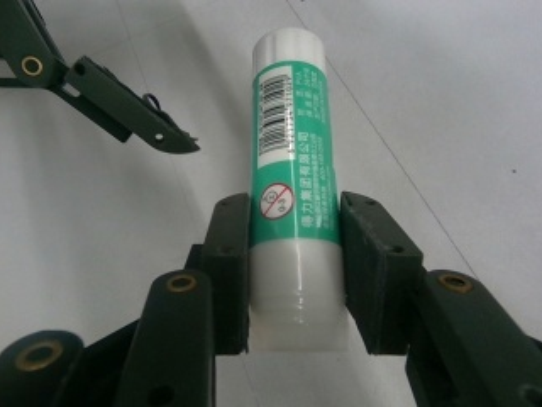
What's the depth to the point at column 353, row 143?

The depth is 16 cm.

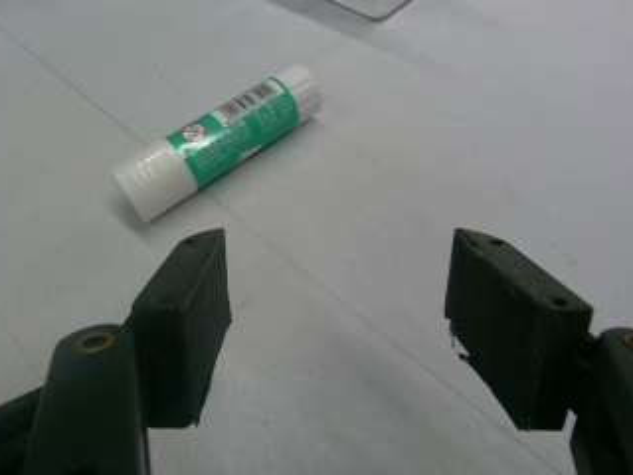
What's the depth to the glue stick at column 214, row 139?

The depth is 17 cm.

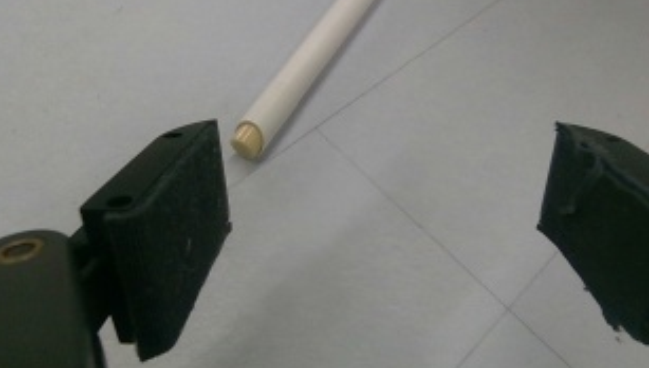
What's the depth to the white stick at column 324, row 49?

The depth is 18 cm.

